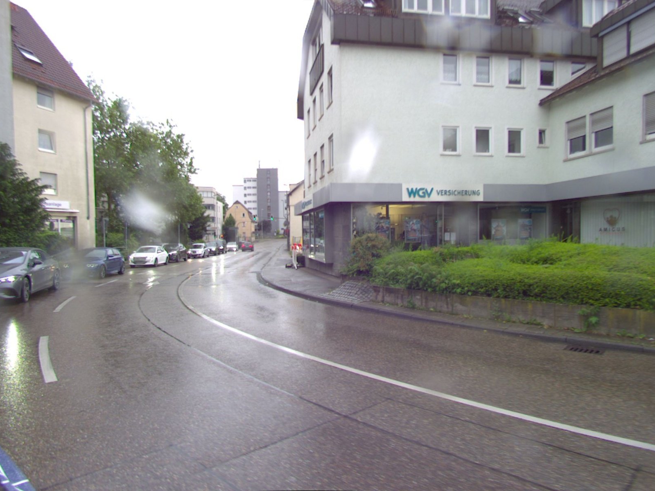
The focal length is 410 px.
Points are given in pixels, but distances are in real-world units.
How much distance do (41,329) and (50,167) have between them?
2329 centimetres

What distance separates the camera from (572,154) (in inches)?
650

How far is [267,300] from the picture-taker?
11722 mm

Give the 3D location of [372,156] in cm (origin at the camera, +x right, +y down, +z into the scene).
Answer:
(173, -336, 1591)

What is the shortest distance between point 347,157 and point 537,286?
944 centimetres

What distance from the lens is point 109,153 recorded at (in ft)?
105

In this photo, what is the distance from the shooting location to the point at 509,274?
8.20m

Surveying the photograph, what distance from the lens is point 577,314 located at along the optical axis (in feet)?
24.0

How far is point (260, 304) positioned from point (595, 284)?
748 centimetres

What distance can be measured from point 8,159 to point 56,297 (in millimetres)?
10243

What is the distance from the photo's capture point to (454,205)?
727 inches

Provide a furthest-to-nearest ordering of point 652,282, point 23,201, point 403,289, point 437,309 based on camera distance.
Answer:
point 23,201, point 403,289, point 437,309, point 652,282

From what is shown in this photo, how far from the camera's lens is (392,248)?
11.9 metres

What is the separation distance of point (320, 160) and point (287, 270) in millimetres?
6116

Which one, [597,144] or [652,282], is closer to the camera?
[652,282]

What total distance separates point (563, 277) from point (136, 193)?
3643 cm

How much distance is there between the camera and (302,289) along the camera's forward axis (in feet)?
44.4

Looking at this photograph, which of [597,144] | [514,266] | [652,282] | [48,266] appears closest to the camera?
[652,282]

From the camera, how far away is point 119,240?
31.6 metres

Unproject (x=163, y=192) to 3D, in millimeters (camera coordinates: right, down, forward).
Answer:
(-17405, -5510, 42735)

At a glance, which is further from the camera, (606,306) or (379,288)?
(379,288)

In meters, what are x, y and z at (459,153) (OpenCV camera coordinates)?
(5.32, -3.60, 16.67)

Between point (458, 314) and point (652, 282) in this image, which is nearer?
point (652, 282)
